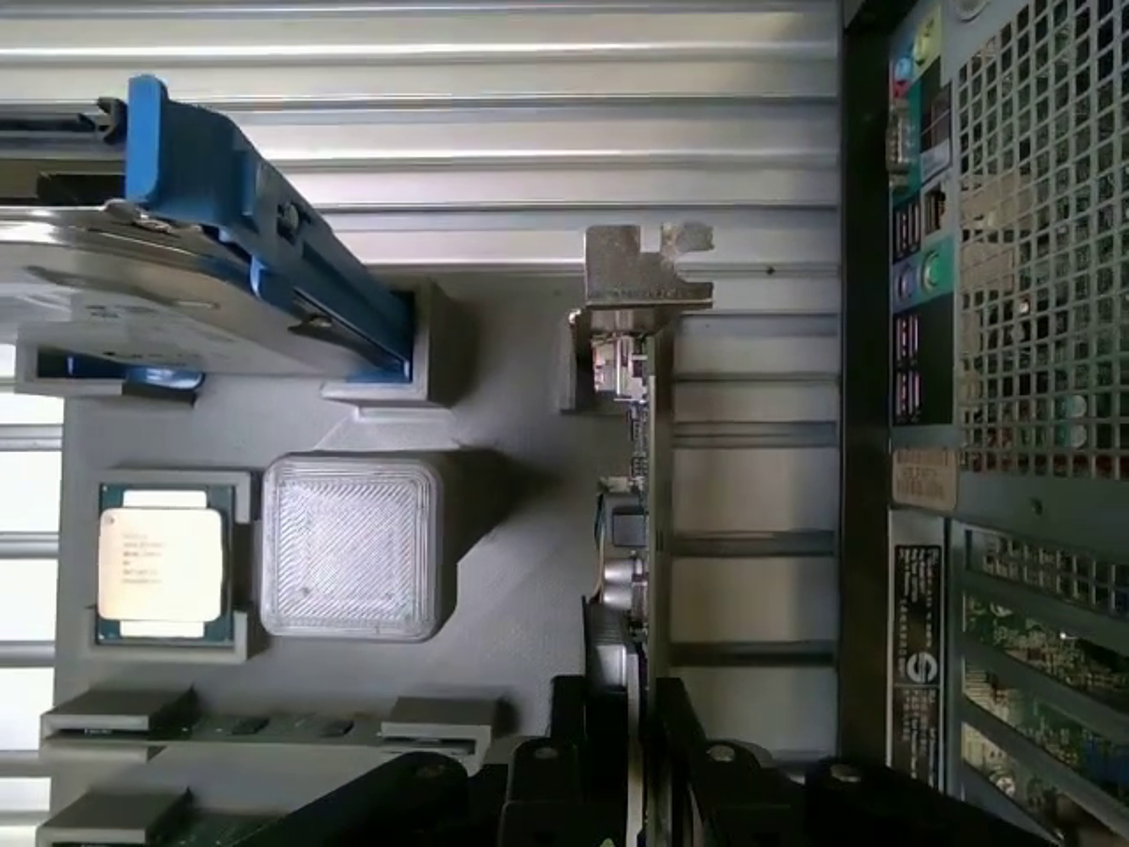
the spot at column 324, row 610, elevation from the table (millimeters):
143
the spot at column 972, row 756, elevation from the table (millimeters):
20
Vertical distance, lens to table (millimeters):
248
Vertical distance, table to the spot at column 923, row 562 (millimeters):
16
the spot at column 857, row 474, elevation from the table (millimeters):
15
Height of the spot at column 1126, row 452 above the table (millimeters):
115
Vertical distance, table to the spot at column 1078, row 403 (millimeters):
103
